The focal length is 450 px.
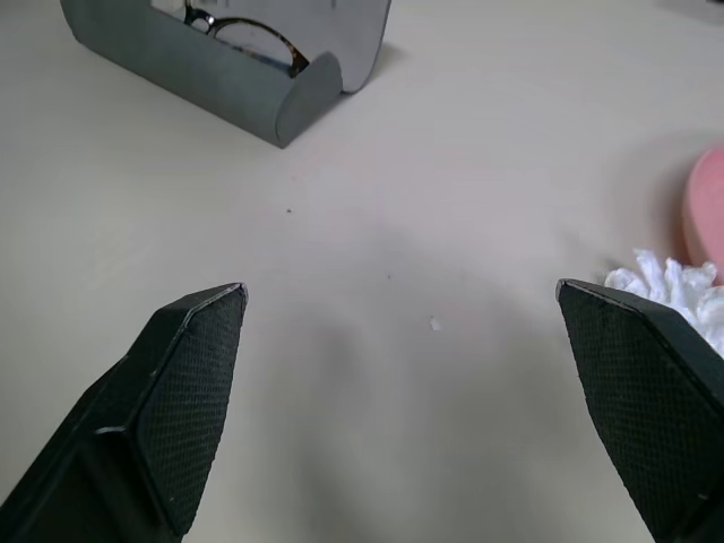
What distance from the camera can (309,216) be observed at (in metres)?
0.203

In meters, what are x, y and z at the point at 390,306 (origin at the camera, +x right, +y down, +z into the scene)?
(0.014, 0.014, 0.177)

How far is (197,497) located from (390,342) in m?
0.103

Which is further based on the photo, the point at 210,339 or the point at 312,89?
the point at 312,89

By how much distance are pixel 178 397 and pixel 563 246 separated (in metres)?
0.186

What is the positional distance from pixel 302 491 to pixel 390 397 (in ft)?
0.136

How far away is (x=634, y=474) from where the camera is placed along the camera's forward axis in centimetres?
7.2

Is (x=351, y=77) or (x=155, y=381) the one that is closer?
(x=155, y=381)

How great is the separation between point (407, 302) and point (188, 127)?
0.154m

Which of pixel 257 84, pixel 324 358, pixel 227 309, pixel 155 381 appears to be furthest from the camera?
pixel 257 84

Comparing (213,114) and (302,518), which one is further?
(213,114)

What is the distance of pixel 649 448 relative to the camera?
0.068 m

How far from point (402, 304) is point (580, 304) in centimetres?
9.2

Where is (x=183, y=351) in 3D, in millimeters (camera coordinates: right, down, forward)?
(-27, 12, 69)

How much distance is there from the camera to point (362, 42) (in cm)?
26.5

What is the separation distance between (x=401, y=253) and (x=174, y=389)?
5.48 inches

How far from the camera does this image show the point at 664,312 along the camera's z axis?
0.072 metres

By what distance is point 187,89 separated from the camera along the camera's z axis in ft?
0.760

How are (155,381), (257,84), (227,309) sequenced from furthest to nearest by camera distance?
(257,84) > (227,309) > (155,381)

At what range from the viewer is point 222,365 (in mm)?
86

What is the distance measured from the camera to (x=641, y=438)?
0.070 m

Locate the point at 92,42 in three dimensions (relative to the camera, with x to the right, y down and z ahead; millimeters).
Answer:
(-148, -128, 249)

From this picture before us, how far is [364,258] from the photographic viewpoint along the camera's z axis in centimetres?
19.1
